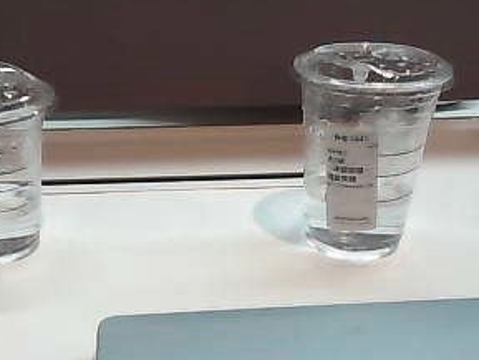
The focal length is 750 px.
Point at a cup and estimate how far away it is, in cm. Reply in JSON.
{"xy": [368, 95], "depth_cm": 44.1}
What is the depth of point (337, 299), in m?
0.456
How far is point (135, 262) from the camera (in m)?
0.501
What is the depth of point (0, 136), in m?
0.452
